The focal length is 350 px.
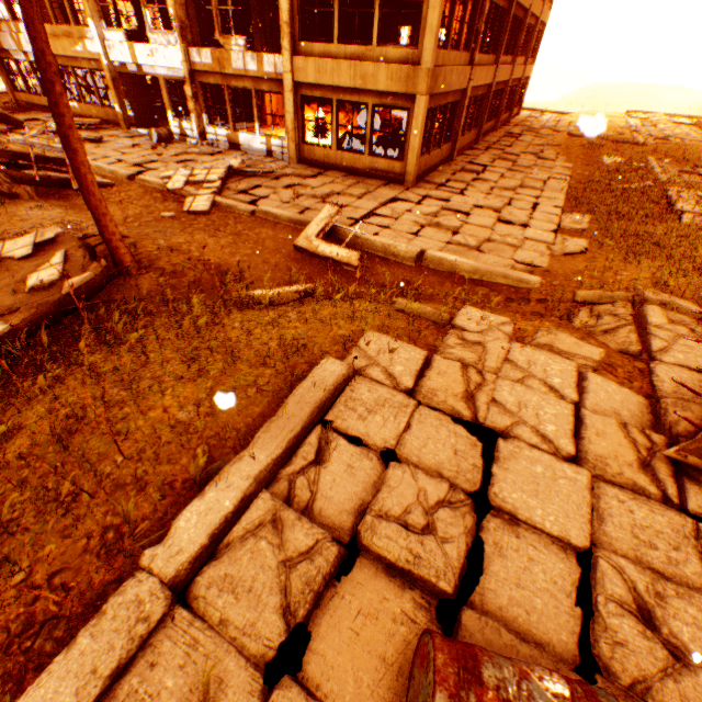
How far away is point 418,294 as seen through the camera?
298 inches

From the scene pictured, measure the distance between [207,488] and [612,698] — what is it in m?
2.77

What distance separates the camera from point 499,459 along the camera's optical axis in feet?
10.9

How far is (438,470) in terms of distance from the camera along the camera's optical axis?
3.22 metres

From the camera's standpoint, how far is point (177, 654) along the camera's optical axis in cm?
215

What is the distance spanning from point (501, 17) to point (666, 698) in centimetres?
2256

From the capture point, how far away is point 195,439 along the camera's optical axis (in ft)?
11.5

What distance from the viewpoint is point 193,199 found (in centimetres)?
1025

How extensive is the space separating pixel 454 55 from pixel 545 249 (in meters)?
8.23

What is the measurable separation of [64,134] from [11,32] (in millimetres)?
22238

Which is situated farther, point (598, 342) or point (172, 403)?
point (598, 342)

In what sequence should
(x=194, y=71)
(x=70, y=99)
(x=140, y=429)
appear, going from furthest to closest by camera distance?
(x=70, y=99) > (x=194, y=71) > (x=140, y=429)

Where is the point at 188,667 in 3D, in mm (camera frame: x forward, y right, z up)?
(2107, -978, -1900)

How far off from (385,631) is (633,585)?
1.82 meters

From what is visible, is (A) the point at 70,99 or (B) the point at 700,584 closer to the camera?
(B) the point at 700,584

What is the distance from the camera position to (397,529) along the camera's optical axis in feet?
8.77

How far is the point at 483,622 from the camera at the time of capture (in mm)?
2320

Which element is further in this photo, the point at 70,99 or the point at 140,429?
the point at 70,99

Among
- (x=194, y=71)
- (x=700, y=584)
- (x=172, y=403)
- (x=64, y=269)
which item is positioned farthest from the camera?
(x=194, y=71)

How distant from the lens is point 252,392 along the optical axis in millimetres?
4016

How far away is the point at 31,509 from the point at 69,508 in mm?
291

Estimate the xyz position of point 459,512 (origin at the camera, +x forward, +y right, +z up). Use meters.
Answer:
(2.85, 0.88, -1.31)

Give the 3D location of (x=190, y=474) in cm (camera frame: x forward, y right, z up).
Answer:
(325, -149, -114)
